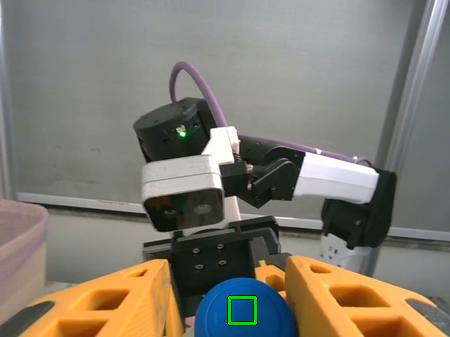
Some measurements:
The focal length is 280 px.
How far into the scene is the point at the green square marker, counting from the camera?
Around 79 mm.
